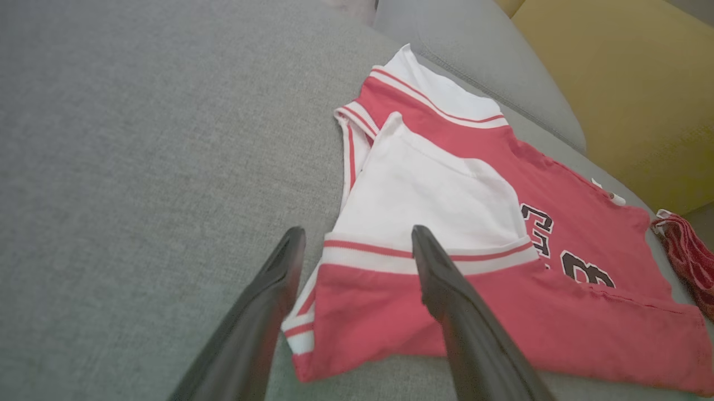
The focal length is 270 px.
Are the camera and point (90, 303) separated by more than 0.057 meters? yes
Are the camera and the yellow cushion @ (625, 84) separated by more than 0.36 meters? yes
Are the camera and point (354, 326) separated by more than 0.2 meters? no
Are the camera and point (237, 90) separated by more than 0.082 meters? yes
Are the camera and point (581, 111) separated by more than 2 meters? no
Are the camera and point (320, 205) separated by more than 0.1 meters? yes
